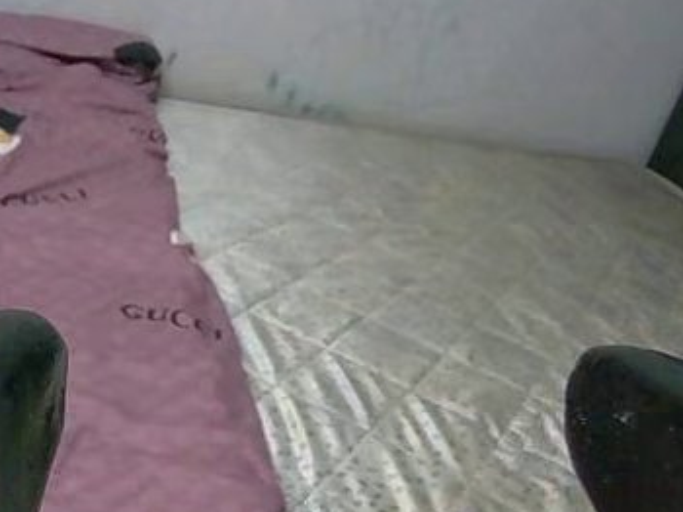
Depth to the spot at x=545, y=442, please. [centimeters]
About 76.8 centimetres.
When you look at this photo, can you tell me which of the two, the spot at x=533, y=301 or the spot at x=307, y=466, is positioned farther away from the camera that took it?
The spot at x=533, y=301.
How far is the spot at x=510, y=497 from me, looking through this camera (centimeters)?
About 68.0 centimetres.
